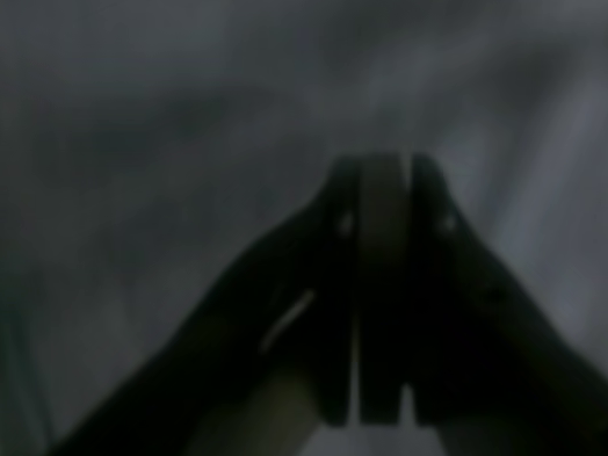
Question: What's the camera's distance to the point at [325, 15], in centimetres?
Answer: 15.3

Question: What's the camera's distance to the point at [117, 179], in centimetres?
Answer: 15.9

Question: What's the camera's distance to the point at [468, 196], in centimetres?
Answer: 15.2

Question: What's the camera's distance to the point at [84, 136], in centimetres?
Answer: 15.8

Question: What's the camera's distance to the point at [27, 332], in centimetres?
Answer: 16.2

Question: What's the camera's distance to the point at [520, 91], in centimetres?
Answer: 15.0

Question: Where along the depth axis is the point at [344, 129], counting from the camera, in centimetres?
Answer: 15.4

